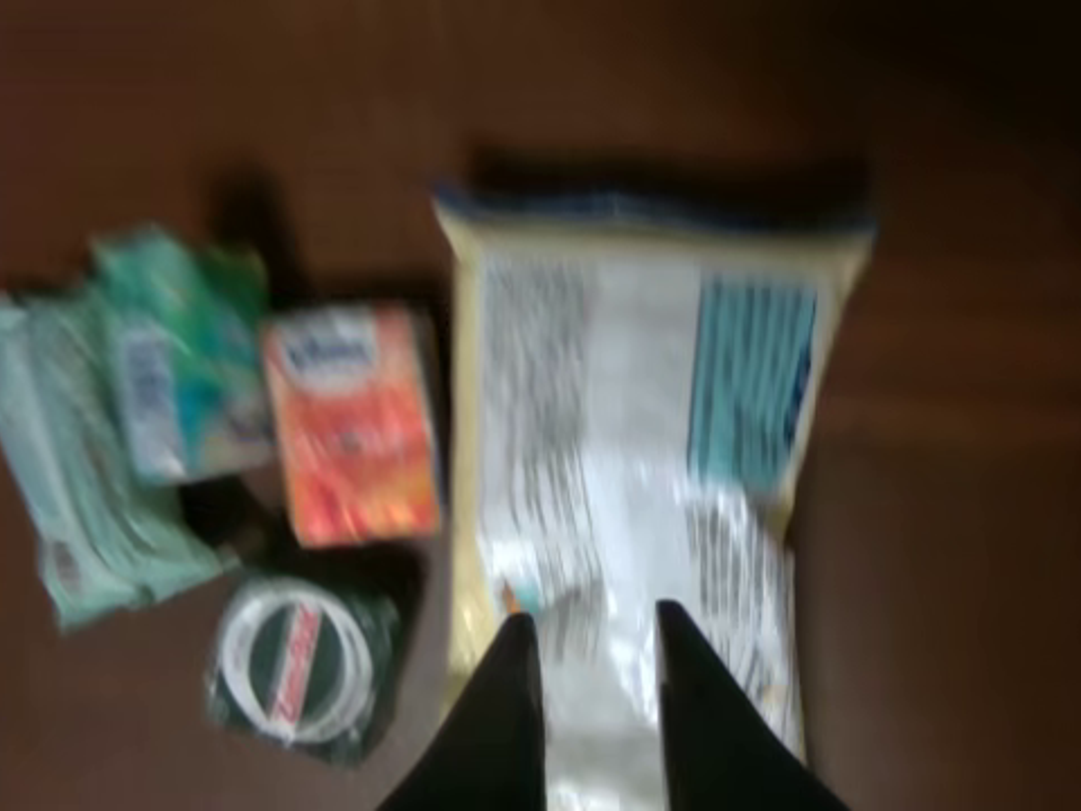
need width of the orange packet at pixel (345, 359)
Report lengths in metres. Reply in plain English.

To fit around the orange packet at pixel (345, 359), the fingers should spread 0.051 m.

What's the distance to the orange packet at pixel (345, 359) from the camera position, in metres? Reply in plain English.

From the lens, the orange packet at pixel (345, 359) is about 0.236 m away.

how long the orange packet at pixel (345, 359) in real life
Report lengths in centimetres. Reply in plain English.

Tip to tip, the orange packet at pixel (345, 359) measures about 7.7 cm.

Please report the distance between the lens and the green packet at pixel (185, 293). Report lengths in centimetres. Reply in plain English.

Measured from the camera, the green packet at pixel (185, 293) is 22.0 cm away.

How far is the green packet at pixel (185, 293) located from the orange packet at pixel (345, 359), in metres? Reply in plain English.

The vector from the green packet at pixel (185, 293) to the orange packet at pixel (345, 359) has a length of 0.050 m.

